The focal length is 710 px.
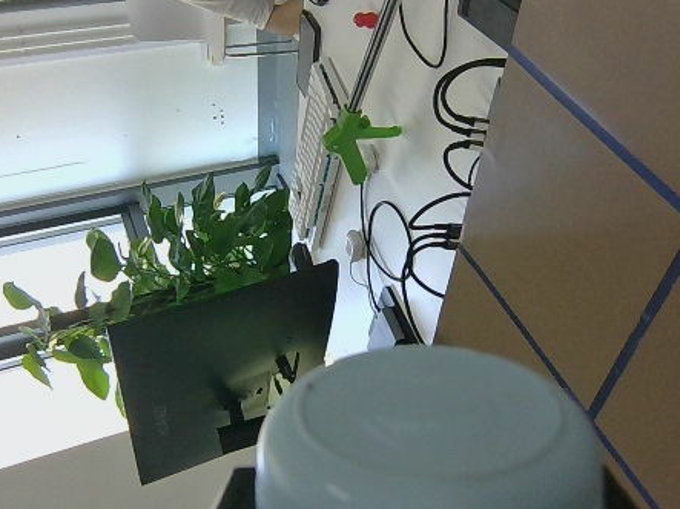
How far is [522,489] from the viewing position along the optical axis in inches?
3.89

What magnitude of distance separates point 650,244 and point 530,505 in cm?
46.8

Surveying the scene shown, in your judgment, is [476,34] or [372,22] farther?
[372,22]

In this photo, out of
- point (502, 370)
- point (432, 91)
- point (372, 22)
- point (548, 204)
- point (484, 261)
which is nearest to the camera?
point (502, 370)

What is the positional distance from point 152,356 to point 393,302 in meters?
0.405

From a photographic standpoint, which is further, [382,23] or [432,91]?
[432,91]

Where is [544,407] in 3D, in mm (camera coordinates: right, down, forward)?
(33, 25, 115)

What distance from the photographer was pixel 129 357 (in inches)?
36.78

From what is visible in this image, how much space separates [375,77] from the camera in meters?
1.064

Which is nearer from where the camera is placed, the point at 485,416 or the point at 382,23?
the point at 485,416

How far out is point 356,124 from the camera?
97.3 centimetres

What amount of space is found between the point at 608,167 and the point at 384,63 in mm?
546

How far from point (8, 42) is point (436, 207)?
293.2 cm

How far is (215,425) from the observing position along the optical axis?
1.146m

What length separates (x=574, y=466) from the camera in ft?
0.345

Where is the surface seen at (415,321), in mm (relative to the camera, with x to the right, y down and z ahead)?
(115, 102, 1093)

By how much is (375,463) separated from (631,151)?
1.551 ft

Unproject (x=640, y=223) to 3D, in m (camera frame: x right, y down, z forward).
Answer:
(0.223, -0.023, 0.522)

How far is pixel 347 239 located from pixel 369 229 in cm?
9.3

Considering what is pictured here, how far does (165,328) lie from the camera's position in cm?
92.0

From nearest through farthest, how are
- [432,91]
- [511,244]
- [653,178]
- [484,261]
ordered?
[653,178], [511,244], [484,261], [432,91]

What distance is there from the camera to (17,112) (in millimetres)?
3438

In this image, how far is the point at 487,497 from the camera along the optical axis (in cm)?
9.7
